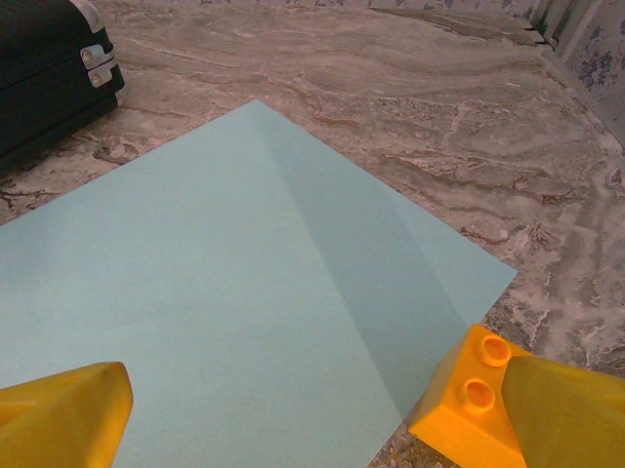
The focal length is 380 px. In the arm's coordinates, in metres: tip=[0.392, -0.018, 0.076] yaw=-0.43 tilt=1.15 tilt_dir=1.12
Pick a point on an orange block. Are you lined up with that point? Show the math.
Orange block: at (467, 402)
Going straight down, the gripper lands at: (311, 436)
Gap right in the picture ≈ 0.043 m
Gap up in the picture ≈ 0.000 m
Picture right, in the arm's axes = (cos(yaw), sin(yaw)) = (cos(-0.43), sin(-0.43)) = (0.909, -0.417)
Picture up, in the arm's axes = (-sin(yaw), cos(yaw)) = (0.417, 0.909)
Move = gap right × picture right + gap up × picture up = 0.043 × (0.909, -0.417) + 0.000 × (0.417, 0.909) = (0.039, -0.018) m
Goal = tip + move = (0.392, -0.018) + (0.039, -0.018) = (0.431, -0.036) m
Distance to move = √(0.039² + (-0.018)²) = 0.043 m
Lined up (within 0.02 m)? 0.043 ≥ 0.02, so no
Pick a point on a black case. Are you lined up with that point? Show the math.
Black case: at (39, 78)
Going straight down, the gripper lands at: (311, 436)
Gap right in the picture ≈ -0.139 m
Gap up in the picture ≈ 0.153 m
Picture right, in the arm's axes = (cos(yaw), sin(yaw)) = (cos(-0.43), sin(-0.43)) = (0.909, -0.417)
Picture up, in the arm's axes = (-sin(yaw), cos(yaw)) = (0.417, 0.909)
Move = gap right × picture right + gap up × picture up = -0.139 × (0.909, -0.417) + 0.153 × (0.417, 0.909) = (-0.063, 0.197) m
Goal = tip + move = (0.392, -0.018) + (-0.063, 0.197) = (0.329, 0.179) m
Distance to move = √((-0.063)² + 0.197²) = 0.207 m
Lined up (within 0.02 m)? 0.207 ≥ 0.02, so no
